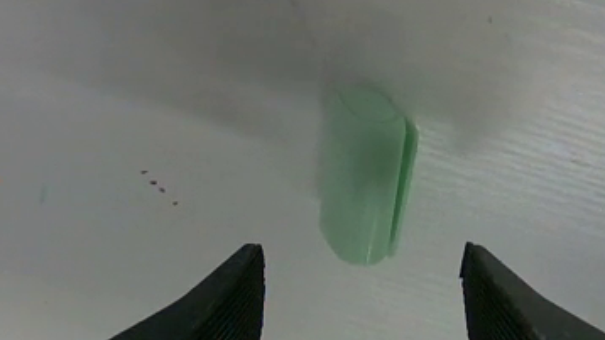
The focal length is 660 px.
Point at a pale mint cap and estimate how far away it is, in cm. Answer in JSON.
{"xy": [369, 175], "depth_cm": 17.4}
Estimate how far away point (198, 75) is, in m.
0.167
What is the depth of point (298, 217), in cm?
18.6
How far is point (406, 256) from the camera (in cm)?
19.1
